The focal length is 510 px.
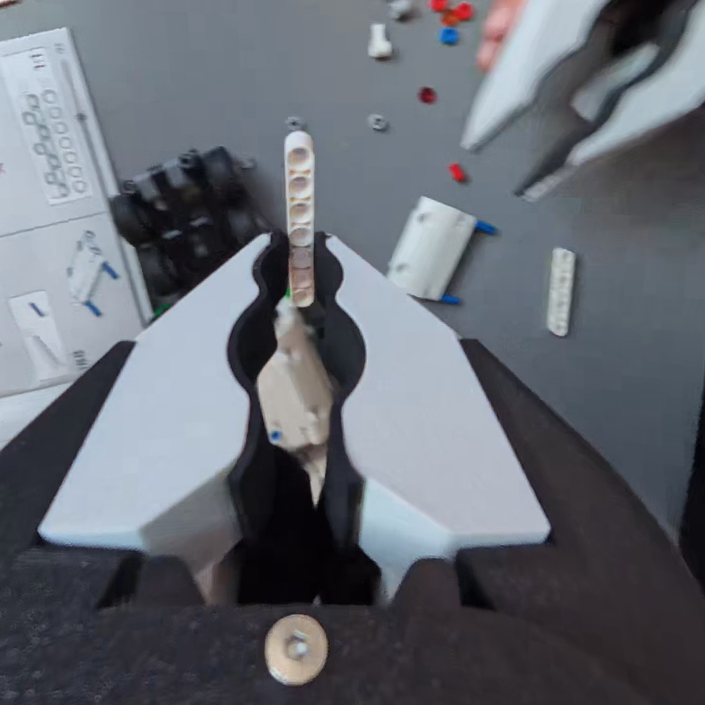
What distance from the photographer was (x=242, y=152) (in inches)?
10.69

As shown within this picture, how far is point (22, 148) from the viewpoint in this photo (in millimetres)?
251

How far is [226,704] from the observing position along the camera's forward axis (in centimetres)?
4.9

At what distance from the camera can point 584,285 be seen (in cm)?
33.7

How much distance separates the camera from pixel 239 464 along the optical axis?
7.3 centimetres

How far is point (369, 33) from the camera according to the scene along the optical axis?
0.26m

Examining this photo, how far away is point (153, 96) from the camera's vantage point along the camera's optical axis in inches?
9.94

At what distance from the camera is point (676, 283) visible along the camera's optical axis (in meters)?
0.34

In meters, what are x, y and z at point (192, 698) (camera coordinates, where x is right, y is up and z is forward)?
(-0.015, -0.031, 0.049)

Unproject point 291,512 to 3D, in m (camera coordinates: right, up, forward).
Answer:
(-0.031, -0.073, 0.250)

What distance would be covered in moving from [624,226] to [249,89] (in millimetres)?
240

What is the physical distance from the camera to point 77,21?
23.2 centimetres

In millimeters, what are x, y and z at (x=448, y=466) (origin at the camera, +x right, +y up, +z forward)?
(13, -15, 77)
